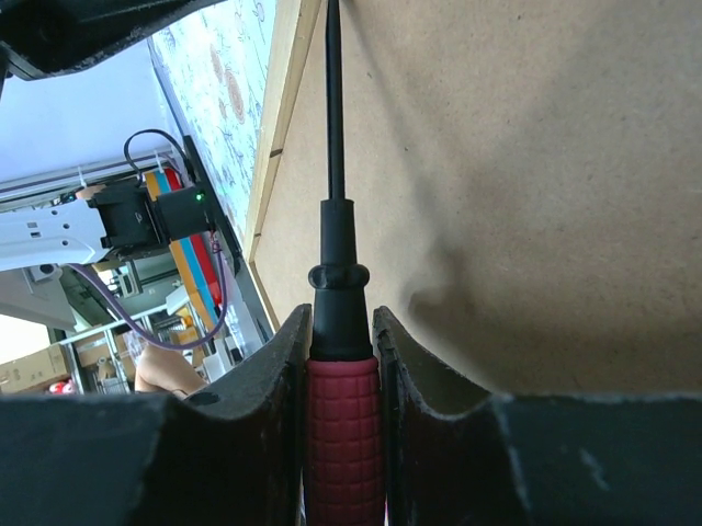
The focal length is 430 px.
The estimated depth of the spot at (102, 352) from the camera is 3531 millimeters.
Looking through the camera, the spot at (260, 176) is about 256 millimeters away.
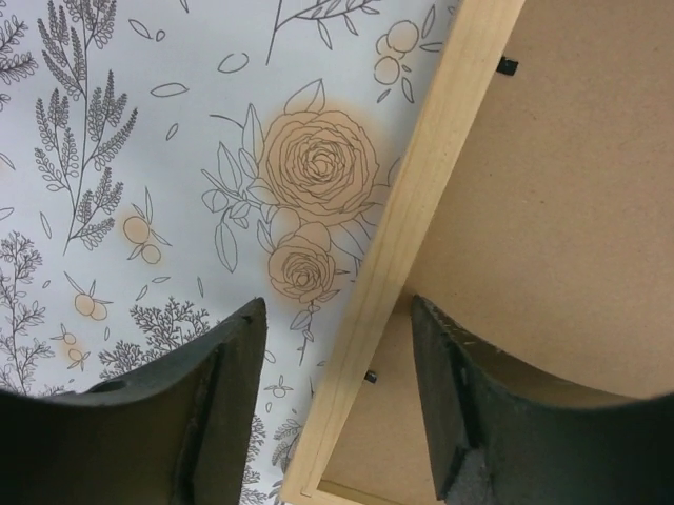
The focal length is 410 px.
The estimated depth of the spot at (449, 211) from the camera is 140 millimeters.
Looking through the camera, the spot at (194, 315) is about 174 millimeters away.
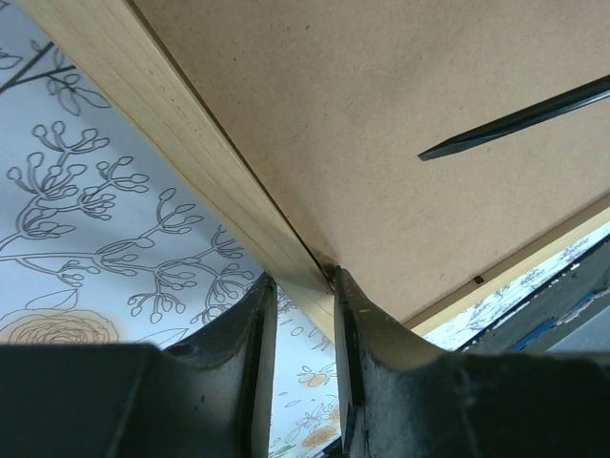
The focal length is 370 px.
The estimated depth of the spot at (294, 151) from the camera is 117 millimeters.
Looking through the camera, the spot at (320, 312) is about 166 millimeters away.
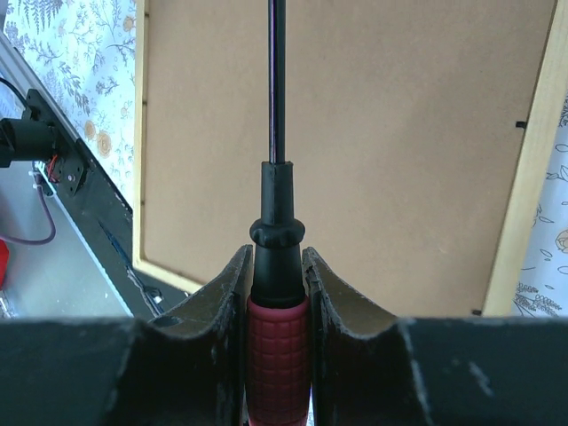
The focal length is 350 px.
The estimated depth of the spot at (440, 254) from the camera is 260 millimeters.
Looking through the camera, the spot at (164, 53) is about 391 millimeters away.
